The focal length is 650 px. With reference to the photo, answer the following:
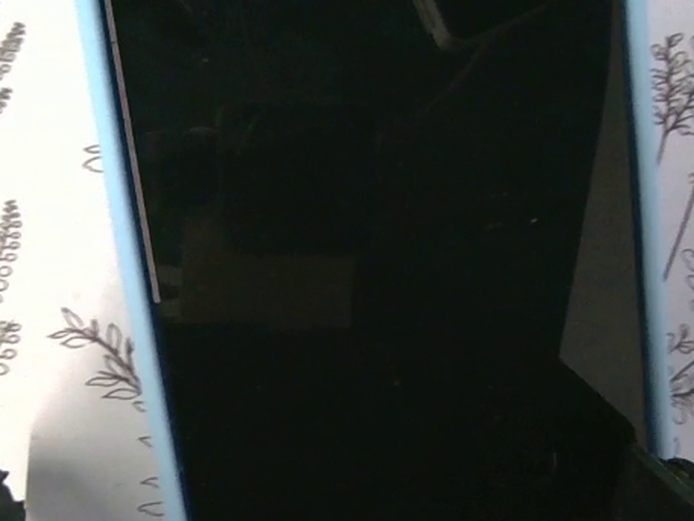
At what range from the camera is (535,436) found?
10.2 centimetres

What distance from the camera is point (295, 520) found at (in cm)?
10.1

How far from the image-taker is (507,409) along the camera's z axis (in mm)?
101

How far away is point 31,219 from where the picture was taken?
95mm

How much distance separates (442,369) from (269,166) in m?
0.040

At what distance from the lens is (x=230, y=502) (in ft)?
0.327

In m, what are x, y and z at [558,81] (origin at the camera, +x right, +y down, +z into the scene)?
(0.030, -0.026, 0.095)

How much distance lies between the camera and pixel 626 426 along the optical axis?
0.106 metres

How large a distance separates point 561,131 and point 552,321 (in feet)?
0.092

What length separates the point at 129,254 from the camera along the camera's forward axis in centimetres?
9.7

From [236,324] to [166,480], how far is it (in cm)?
3.0

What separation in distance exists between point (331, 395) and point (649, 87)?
0.070m

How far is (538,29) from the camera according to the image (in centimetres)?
9.3

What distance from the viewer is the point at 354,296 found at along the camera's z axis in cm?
9.5

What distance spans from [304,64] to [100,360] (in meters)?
0.054

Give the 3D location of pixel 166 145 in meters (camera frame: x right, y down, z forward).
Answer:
(-0.025, -0.016, 0.090)

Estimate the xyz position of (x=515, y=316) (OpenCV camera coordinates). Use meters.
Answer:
(0.025, 0.008, 0.098)

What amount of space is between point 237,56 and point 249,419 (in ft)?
0.172
